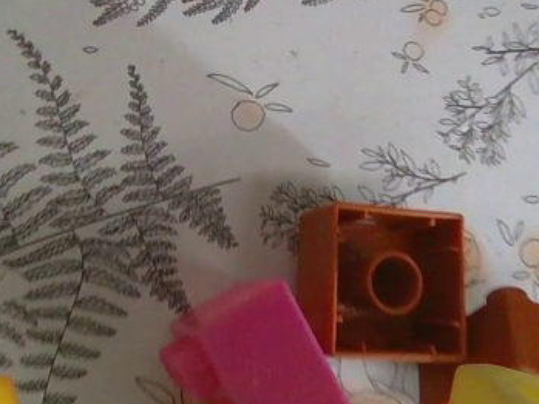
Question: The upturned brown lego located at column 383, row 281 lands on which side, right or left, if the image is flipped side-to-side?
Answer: Left.

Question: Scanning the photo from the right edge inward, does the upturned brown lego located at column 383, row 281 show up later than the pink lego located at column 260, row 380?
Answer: No.

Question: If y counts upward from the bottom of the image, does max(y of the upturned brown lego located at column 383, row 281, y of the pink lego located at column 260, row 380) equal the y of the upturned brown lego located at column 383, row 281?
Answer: Yes.

